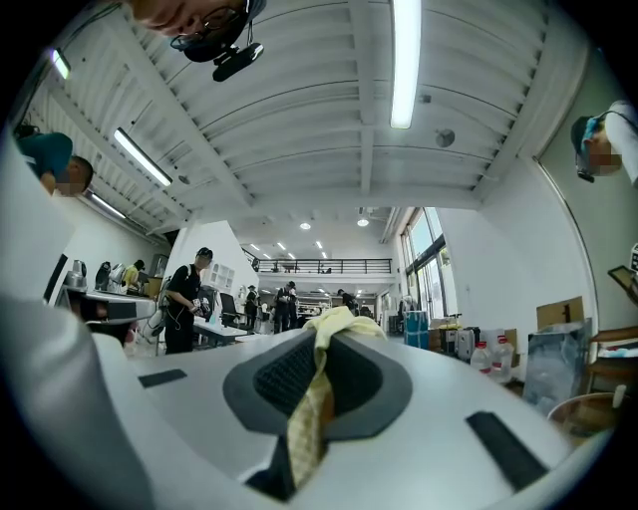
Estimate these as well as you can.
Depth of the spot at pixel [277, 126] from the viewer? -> 131.7 cm
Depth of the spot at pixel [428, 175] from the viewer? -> 174.6 cm
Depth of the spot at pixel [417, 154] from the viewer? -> 149.1 cm
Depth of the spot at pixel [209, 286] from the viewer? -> 266.6 cm
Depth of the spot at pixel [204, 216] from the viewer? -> 268.0 cm
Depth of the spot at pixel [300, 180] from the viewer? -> 209.8 cm
